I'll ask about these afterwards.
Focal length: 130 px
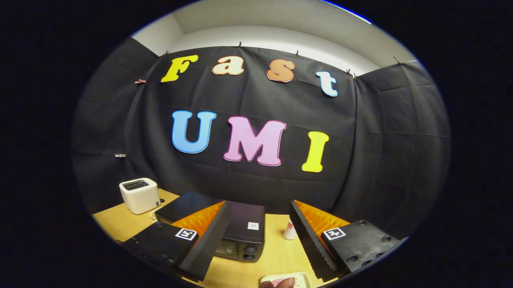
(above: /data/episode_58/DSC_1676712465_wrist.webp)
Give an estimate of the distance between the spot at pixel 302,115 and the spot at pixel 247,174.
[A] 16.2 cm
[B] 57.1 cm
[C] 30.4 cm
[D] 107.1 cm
[B] 57.1 cm
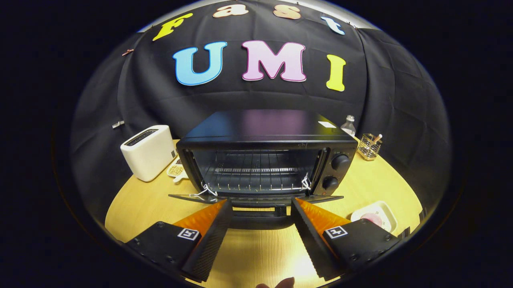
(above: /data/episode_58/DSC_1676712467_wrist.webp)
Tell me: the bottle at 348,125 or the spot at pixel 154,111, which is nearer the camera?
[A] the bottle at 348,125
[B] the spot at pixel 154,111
[A] the bottle at 348,125
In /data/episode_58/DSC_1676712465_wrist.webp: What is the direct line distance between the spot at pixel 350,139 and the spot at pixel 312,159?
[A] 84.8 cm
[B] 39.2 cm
[B] 39.2 cm
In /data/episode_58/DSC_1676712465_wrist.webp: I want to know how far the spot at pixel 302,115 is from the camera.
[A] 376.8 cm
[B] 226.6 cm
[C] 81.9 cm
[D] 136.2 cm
[C] 81.9 cm
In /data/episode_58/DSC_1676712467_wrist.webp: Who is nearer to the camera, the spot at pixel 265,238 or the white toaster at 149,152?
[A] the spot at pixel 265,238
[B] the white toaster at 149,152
[A] the spot at pixel 265,238
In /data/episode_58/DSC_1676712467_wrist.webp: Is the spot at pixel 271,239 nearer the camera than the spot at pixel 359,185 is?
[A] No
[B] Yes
[B] Yes
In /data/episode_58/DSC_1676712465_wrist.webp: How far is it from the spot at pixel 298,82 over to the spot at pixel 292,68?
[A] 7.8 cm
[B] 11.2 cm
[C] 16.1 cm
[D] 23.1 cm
[C] 16.1 cm
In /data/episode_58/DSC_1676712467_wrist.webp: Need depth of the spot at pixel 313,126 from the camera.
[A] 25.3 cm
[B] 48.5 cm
[A] 25.3 cm
